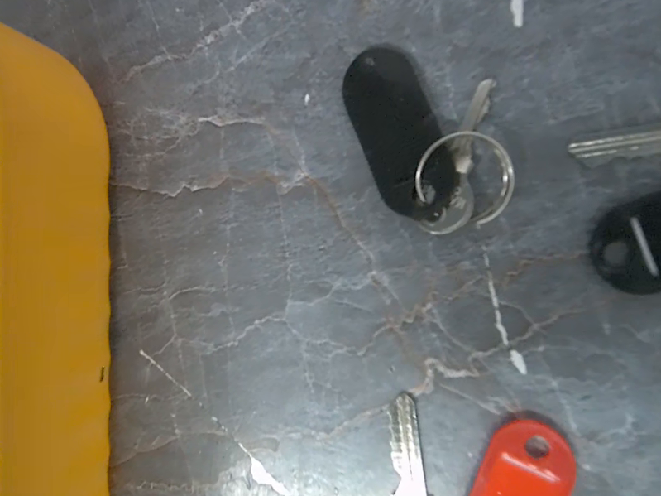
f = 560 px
Scanning the photo from the right edge inward, does the red oblong tag seen at (x=521, y=492) show up earlier than the black tag seen at (x=383, y=94)?
Yes.
Someone behind the camera has a finger on the red oblong tag seen at (x=521, y=492). Should I tell them to slide it left or right to reach the black tag seen at (x=383, y=94)?
Left.
